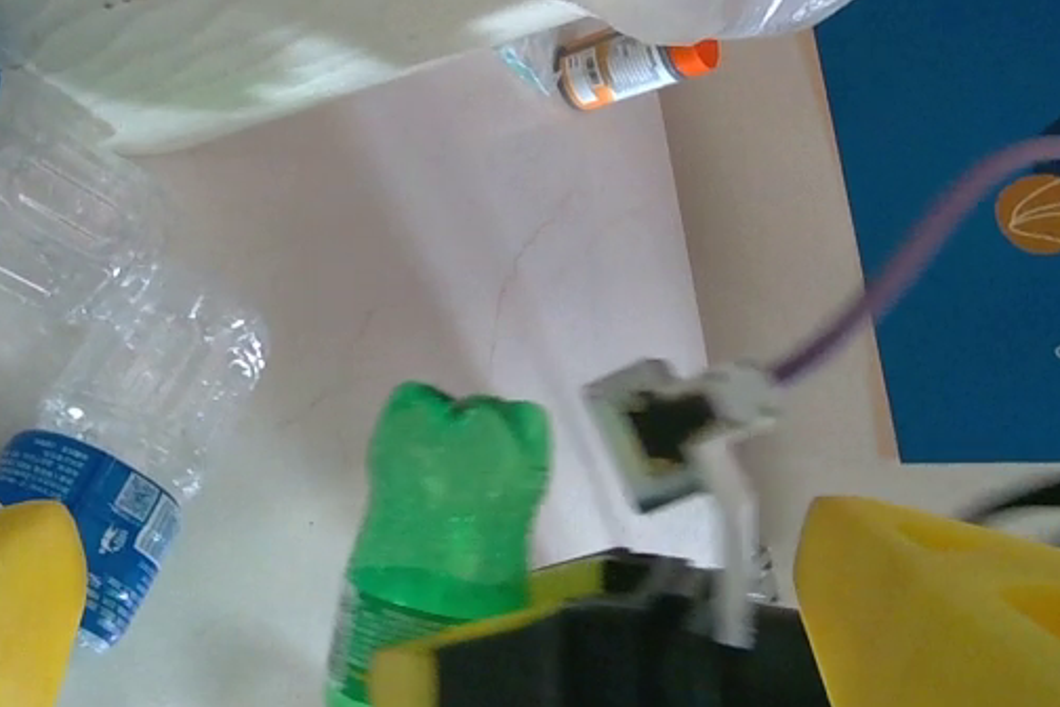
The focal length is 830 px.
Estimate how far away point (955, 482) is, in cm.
66.4
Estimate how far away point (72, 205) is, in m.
0.265
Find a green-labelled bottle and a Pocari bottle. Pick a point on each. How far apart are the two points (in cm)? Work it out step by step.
Green-labelled bottle: pixel (457, 468), depth ≈ 27.7 cm
Pocari bottle: pixel (158, 377), depth ≈ 29.3 cm
Difference in the image plane ≈ 10.9 cm
Depth difference = 29.3 - 27.7 = 1.6 cm
Straight-line distance = √(difference in the image plane² + depth difference²) = √(10.9² + 1.6²) = 11.0 cm
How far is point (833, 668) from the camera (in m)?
0.087
